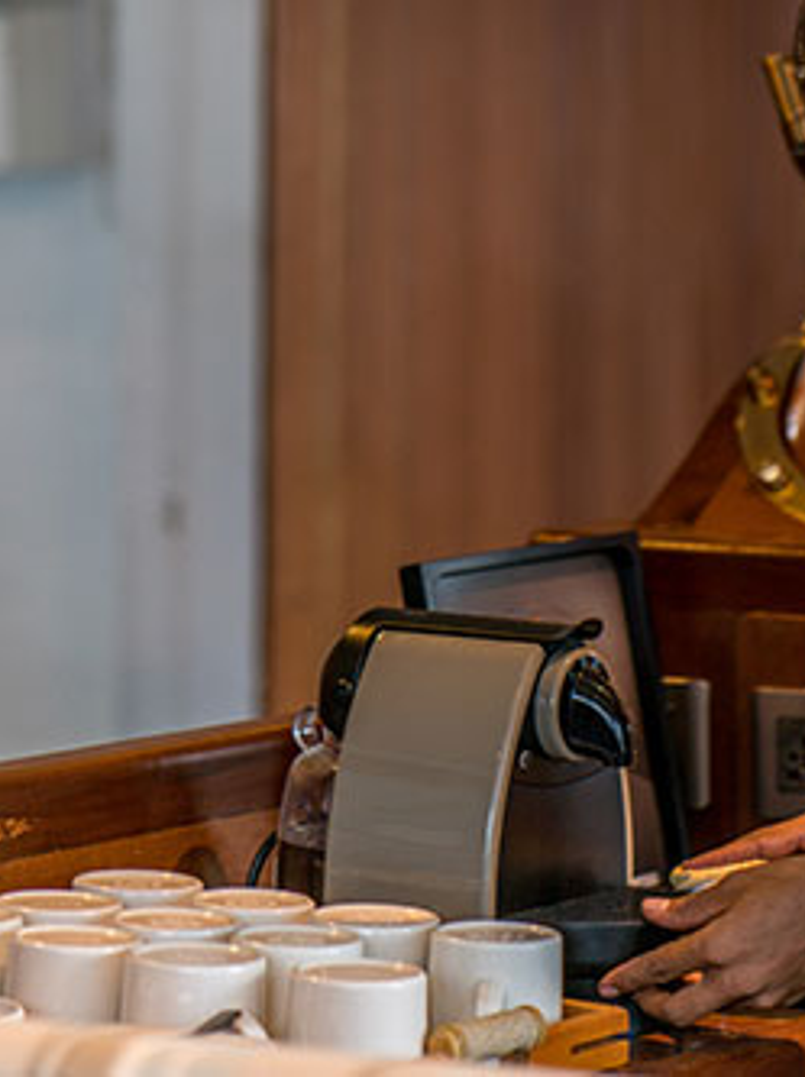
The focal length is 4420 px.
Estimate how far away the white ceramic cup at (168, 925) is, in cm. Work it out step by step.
Edge pixels: (115, 924), (236, 922)
Actual span ≈ 7.2 cm
Span in pixels = sqrt((236 - 115)^2 + (924 - 922)^2) = 121 px
Depth = focal length * actual span / span in pixels = 4420 * 7.2 / 121 = 263.0 cm
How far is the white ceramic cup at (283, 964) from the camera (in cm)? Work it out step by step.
Edge pixels: (236, 940), (362, 940)
Actual span ≈ 7.3 cm
Span in pixels = 362 - 236 = 126 px
Depth = focal length * actual span / span in pixels = 4420 * 7.3 / 126 = 256.1 cm
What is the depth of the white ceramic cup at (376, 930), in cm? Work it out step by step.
Edge pixels: (312, 915), (431, 935)
Actual span ≈ 7.2 cm
Span in pixels = sqrt((431 - 312)^2 + (935 - 915)^2) = 121 px
Depth = focal length * actual span / span in pixels = 4420 * 7.2 / 121 = 263.0 cm
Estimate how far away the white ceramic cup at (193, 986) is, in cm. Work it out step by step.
Edge pixels: (122, 986), (265, 986)
Actual span ≈ 8.1 cm
Span in pixels = 265 - 122 = 143 px
Depth = focal length * actual span / span in pixels = 4420 * 8.1 / 143 = 250.4 cm
